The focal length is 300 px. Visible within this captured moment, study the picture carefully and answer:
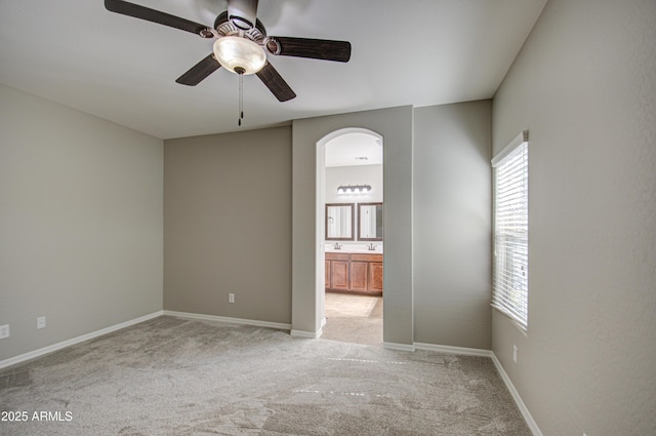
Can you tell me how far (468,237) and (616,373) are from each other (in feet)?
6.70

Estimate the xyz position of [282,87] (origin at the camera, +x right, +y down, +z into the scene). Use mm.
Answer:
(-334, -953, 2182)

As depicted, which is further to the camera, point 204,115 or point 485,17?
point 204,115

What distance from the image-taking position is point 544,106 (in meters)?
1.81

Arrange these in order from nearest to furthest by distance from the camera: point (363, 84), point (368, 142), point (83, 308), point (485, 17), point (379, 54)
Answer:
point (485, 17)
point (379, 54)
point (363, 84)
point (83, 308)
point (368, 142)

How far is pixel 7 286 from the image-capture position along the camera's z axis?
285 cm

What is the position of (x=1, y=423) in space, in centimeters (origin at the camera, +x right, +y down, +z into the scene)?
(-220, 138, 200)

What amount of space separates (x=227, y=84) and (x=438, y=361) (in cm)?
335

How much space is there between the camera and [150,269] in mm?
4367

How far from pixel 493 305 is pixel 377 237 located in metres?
3.47

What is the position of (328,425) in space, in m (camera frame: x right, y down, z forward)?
(0.00, 1.40, 2.01)

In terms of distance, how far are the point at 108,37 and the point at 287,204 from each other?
7.82ft

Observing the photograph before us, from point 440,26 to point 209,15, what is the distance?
149 cm

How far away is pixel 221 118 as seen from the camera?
3.71m

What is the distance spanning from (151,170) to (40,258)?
1758 mm

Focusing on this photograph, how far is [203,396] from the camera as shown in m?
2.34

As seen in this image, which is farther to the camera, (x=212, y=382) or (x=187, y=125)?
(x=187, y=125)

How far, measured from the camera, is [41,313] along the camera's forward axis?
3092 millimetres

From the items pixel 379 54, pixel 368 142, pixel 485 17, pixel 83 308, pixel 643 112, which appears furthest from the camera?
pixel 368 142

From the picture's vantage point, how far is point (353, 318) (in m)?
4.34

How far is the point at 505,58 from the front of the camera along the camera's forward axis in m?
2.34

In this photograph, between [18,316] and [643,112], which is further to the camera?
[18,316]

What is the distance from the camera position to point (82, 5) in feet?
5.93
